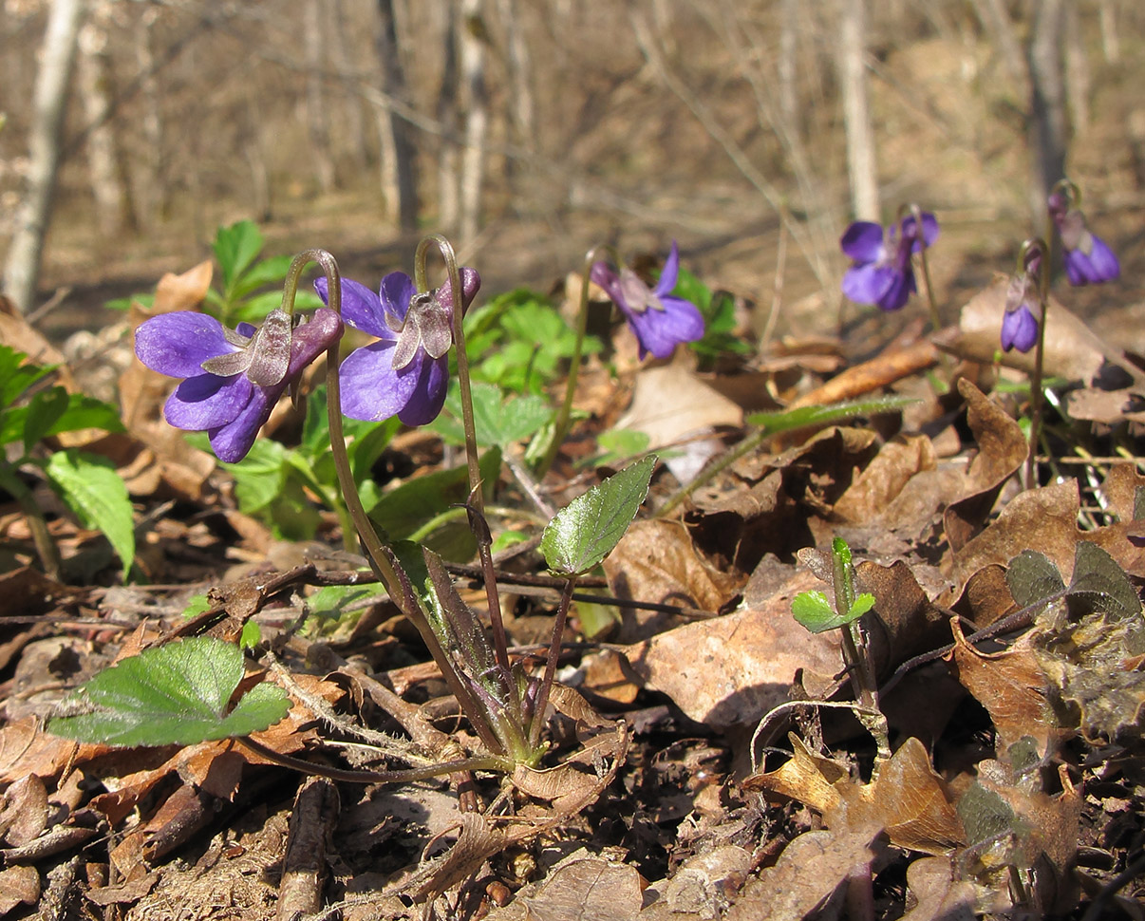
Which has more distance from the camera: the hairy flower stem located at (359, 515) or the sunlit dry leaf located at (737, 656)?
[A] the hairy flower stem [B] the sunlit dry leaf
[B]
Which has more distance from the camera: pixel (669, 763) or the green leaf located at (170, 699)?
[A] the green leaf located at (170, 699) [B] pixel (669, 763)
[B]
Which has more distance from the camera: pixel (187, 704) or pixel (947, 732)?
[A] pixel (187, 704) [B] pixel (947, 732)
[B]
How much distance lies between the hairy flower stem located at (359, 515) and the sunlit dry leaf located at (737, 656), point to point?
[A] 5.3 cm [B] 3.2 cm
[A]
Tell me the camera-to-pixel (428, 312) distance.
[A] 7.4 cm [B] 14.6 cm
[B]
